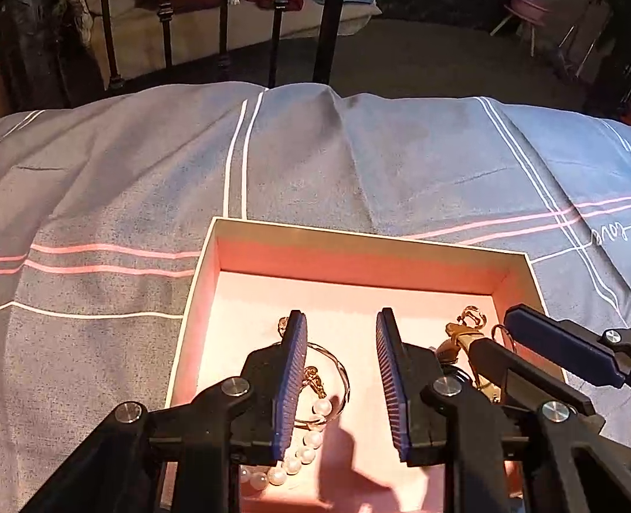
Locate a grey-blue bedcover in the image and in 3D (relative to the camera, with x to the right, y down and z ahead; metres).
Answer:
[109,182], at (-0.160, -0.053, 0.241)

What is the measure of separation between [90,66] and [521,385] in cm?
126.6

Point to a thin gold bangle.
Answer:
(333, 370)

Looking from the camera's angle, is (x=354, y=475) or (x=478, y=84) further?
(x=478, y=84)

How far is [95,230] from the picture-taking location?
208mm

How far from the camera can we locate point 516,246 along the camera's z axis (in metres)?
0.268

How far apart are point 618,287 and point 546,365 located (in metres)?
0.167

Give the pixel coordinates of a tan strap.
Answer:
[461, 341]

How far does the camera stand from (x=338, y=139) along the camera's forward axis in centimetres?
30.6

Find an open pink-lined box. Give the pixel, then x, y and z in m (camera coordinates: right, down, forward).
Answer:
(359, 241), at (0.025, -0.008, 0.200)

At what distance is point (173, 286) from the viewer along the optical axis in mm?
212

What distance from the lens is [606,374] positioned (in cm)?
9.9

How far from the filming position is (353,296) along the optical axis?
0.228 metres

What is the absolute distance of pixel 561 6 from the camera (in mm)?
1850

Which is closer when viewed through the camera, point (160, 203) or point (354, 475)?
point (354, 475)

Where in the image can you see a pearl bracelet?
[298,459]

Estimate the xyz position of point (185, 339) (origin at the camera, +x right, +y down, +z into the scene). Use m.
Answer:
(-0.058, 0.037, 0.150)

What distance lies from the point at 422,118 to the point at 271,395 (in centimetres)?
35.3

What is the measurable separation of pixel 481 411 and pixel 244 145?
0.894 feet

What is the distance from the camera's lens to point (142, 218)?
0.737 ft

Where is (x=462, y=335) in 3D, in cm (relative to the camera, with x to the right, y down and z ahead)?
(7.6, 4.3, 17.5)

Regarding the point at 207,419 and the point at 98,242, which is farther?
the point at 98,242
